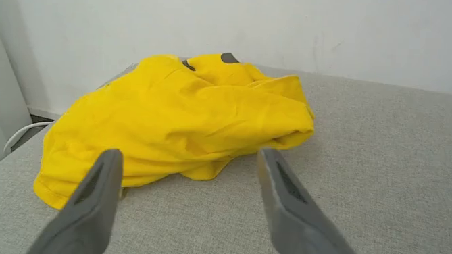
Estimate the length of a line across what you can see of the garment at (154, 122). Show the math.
True size ≈ 23.9 cm
Edges: (44, 144), (303, 94)
Size in the image = √((303 - 44)² + (144 - 94)²) = 264 px
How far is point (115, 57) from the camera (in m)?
0.831
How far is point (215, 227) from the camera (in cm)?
24.6
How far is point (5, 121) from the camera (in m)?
0.956
